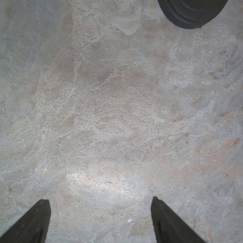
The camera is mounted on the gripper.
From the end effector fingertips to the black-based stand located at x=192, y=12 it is 25.1cm.
